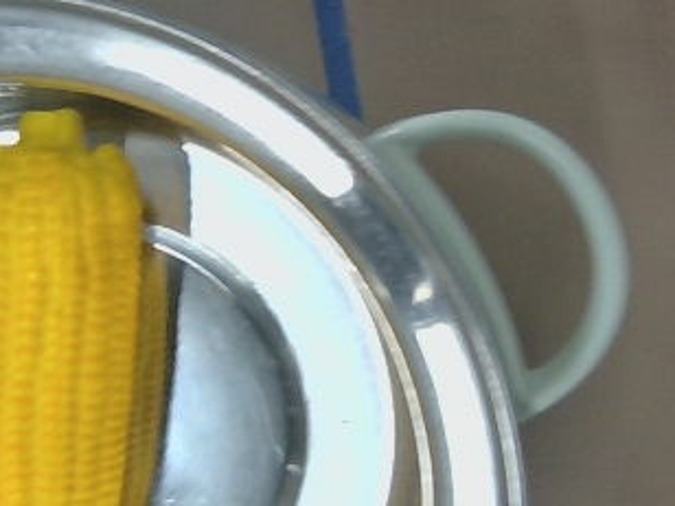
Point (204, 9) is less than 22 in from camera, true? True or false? true
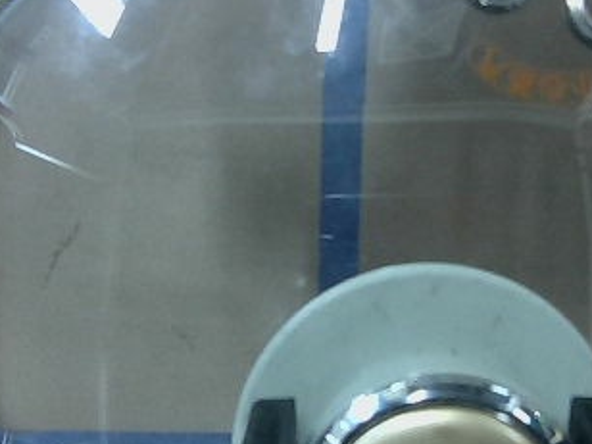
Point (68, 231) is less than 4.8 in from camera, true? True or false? false
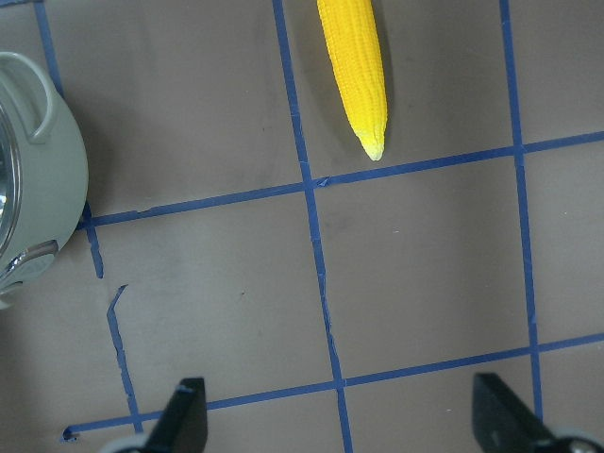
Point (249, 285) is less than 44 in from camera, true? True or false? true
